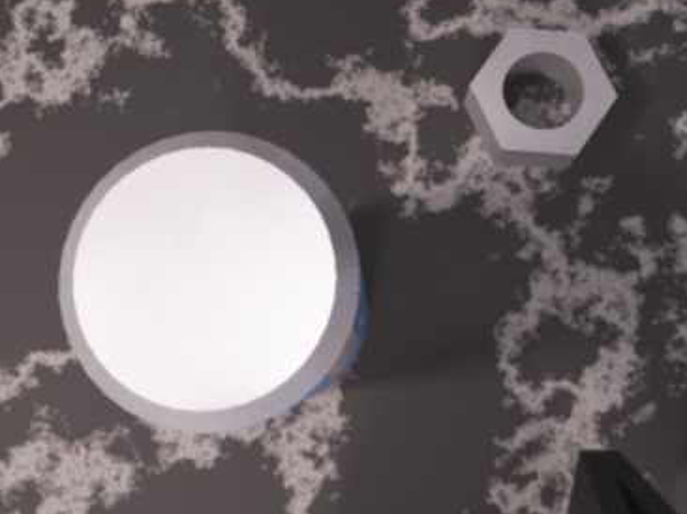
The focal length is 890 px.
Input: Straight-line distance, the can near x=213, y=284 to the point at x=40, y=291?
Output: Approximately 15.7 centimetres.
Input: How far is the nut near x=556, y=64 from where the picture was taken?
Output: I'd say 27.8 centimetres.
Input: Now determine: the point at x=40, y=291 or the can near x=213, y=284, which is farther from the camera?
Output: The point at x=40, y=291, by depth.
